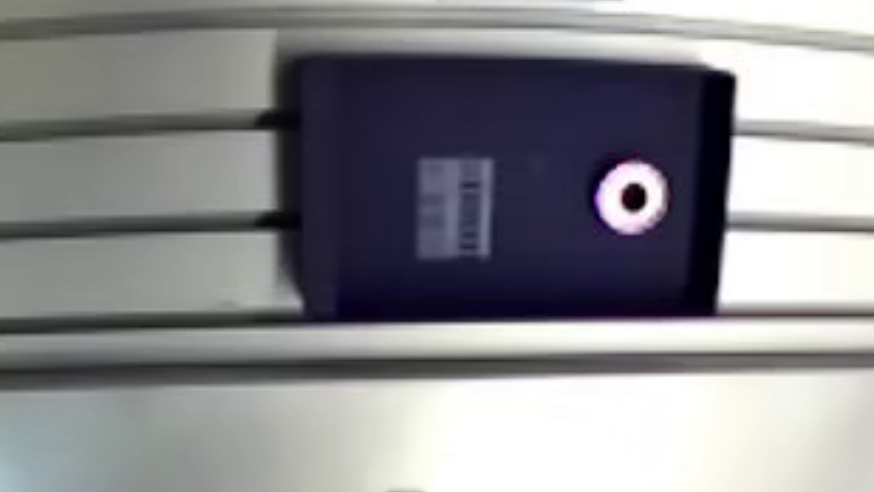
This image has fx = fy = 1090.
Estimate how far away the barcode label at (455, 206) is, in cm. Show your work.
True span ≈ 4.9 cm
Edge pixels: (455, 159), (455, 258)
Span in pixels = 258 - 159 = 99 px
Distance = focal length × true span / span in pixels = 1090 × 4.9 / 99 = 53.9 cm
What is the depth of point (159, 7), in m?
0.485
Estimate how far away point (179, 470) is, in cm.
56.5
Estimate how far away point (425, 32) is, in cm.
49.6
